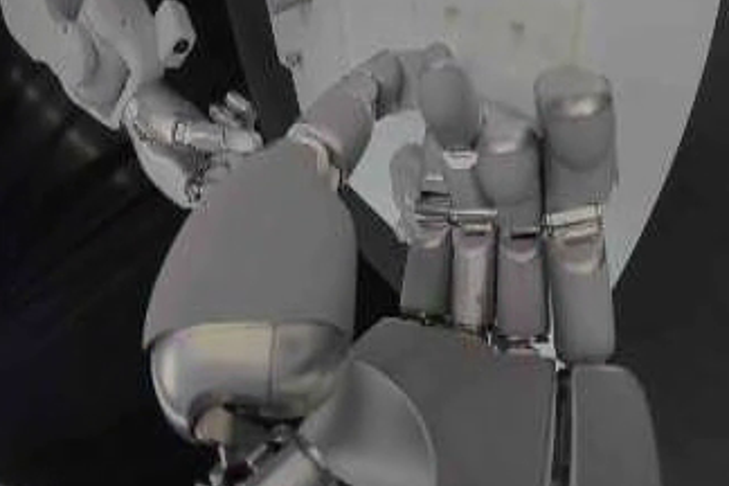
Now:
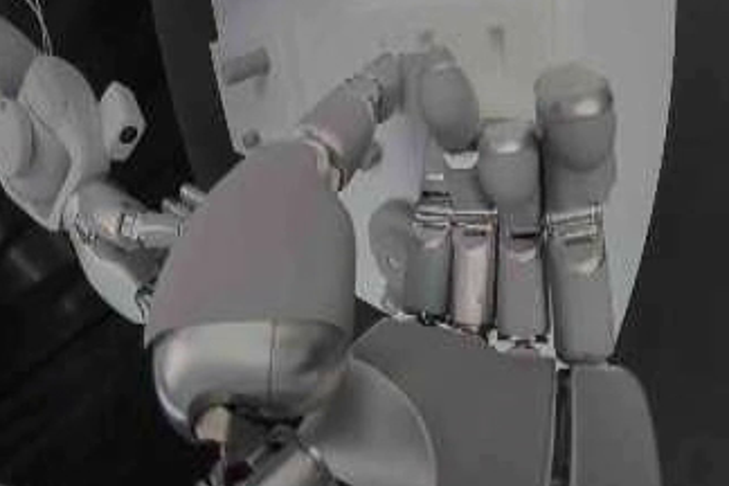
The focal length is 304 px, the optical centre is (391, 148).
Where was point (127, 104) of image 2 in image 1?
[180, 19]
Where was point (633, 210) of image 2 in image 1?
[624, 232]
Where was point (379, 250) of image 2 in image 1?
[396, 187]
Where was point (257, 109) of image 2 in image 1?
[302, 34]
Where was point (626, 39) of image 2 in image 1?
[648, 73]
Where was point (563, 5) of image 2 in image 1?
[590, 18]
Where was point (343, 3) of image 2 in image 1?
out of view
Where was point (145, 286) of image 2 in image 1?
[194, 178]
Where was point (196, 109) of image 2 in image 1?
[247, 15]
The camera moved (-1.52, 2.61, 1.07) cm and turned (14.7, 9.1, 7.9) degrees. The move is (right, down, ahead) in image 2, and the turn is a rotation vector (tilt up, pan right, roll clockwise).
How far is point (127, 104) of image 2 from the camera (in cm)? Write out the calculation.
Match in image 1: (180, 19)
Lens distortion: too large to triangulate
Depth by eye ≈ 20.4 cm
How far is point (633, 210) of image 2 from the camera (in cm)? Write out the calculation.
Match in image 1: (624, 232)
Lens distortion: too large to triangulate
Depth by eye ≈ 11.5 cm
